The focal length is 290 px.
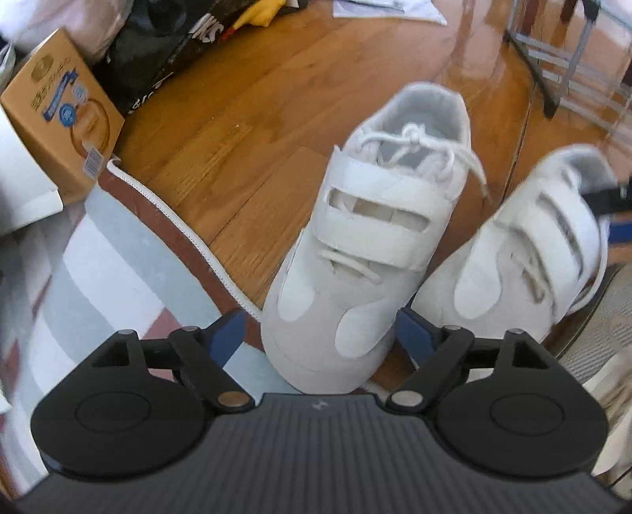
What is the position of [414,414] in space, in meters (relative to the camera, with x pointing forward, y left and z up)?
(0.057, -0.021, -0.036)

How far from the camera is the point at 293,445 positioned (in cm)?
4.8

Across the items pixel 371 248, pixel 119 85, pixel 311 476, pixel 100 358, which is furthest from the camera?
pixel 119 85

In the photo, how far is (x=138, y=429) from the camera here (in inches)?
1.74

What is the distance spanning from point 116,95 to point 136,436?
0.460 meters

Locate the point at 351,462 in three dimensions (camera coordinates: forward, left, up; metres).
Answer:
(0.043, -0.005, -0.038)

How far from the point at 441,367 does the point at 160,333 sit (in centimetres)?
21.9

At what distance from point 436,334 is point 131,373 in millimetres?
104

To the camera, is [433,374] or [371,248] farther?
[371,248]

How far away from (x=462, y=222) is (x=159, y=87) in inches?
18.20

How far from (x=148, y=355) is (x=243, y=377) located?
127 mm

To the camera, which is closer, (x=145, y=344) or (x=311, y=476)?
(x=311, y=476)

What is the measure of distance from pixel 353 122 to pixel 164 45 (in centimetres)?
30.1

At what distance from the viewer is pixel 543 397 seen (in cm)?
5.0

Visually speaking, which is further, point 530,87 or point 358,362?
point 530,87

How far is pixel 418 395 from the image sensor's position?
63 millimetres

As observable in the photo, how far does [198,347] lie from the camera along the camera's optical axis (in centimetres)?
8.5

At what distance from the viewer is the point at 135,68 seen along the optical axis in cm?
29.6

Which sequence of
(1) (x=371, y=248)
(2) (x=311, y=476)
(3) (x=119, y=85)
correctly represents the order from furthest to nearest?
(3) (x=119, y=85)
(1) (x=371, y=248)
(2) (x=311, y=476)

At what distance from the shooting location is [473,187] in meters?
0.246

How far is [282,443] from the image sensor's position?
0.157ft

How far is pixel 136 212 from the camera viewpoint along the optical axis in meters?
0.242

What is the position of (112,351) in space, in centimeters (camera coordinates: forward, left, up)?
(7.6, 7.0, -3.3)
